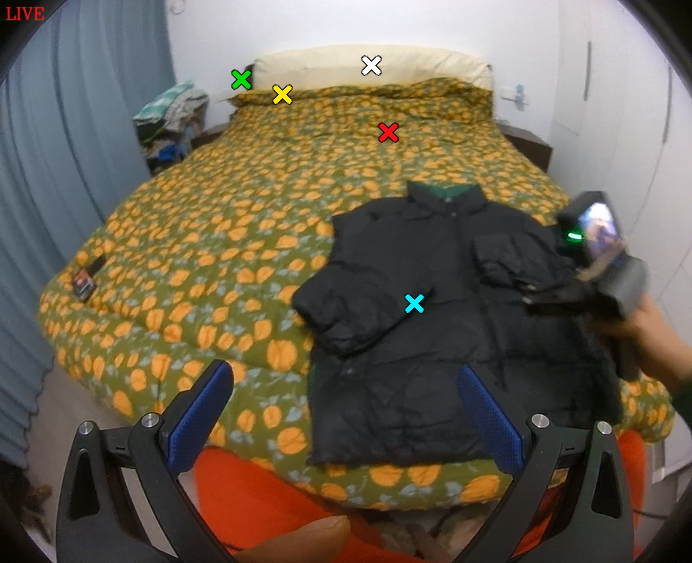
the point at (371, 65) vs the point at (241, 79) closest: point at (371, 65)
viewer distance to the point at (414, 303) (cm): 37
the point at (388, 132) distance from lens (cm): 111
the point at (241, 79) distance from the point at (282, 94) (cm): 56
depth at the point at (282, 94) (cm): 133
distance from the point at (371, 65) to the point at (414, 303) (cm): 163
